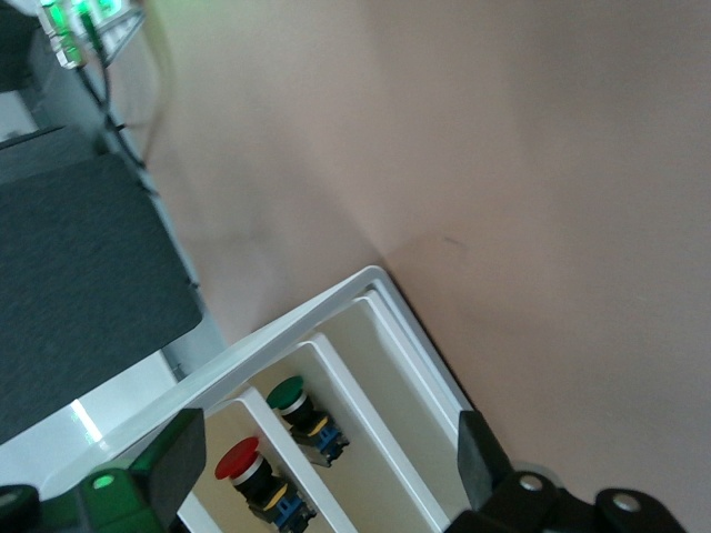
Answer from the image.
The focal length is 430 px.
Straight-line range from the fingertips to the green button @ x=287, y=391: 217mm.
My fingers reach the red button @ x=240, y=458 once I move 77mm left, 87mm down and 142mm forward.
